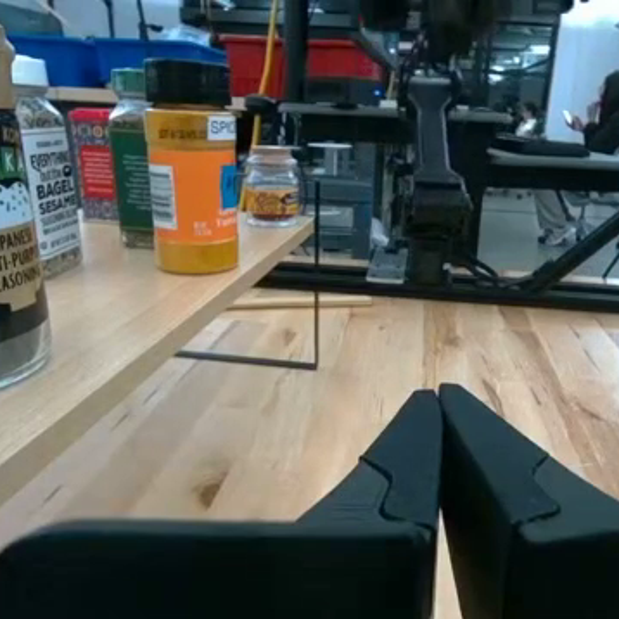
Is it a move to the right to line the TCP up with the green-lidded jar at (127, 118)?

no

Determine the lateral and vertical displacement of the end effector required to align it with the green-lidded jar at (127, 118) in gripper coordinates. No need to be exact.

0.17 m to the left, 0.05 m up

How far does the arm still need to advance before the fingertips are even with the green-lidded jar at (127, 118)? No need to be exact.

0.26 m

